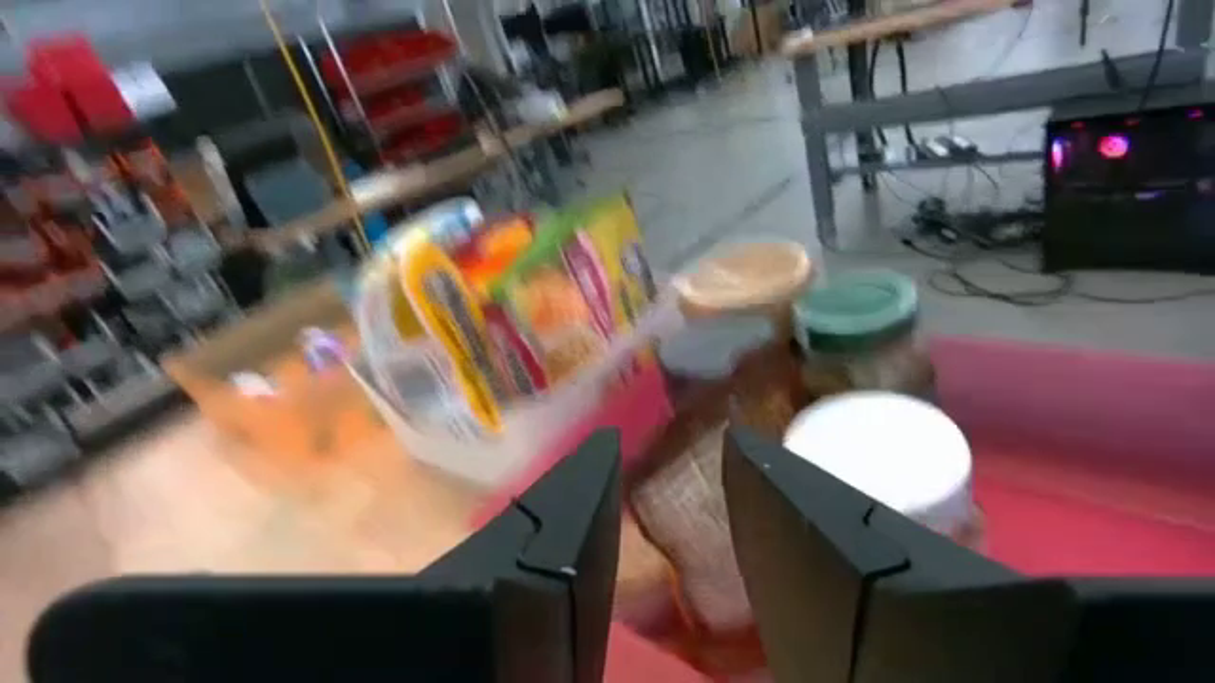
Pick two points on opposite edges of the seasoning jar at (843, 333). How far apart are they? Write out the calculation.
Physical size ~ 4.2 cm
Opposite edges: (798, 333), (915, 333)
Size in pixels = 915 - 798 = 117 px
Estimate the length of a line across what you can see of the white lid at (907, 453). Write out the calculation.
Physical size ~ 4.3 cm
Opposite edges: (812, 406), (970, 485)
Size in pixels = sqrt((970 - 812)**2 + (485 - 406)**2) = 177 px
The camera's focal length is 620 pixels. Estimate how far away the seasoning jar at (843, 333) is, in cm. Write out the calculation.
Depth = focal length * physical size / size in pixels = 620 * 4.2 / 117 = 22.3 cm
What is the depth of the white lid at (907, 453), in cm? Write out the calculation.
Depth = focal length * physical size / size in pixels = 620 * 4.3 / 177 = 15.1 cm
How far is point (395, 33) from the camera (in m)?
5.098
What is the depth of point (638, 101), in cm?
665.6
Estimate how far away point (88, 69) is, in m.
1.805
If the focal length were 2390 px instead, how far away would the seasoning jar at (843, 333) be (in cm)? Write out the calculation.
Depth = focal length * physical size / size in pixels = 2390 * 4.2 / 117 = 85.8 cm
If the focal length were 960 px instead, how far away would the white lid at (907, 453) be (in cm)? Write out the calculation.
Depth = focal length * physical size / size in pixels = 960 * 4.3 / 177 = 23.3 cm
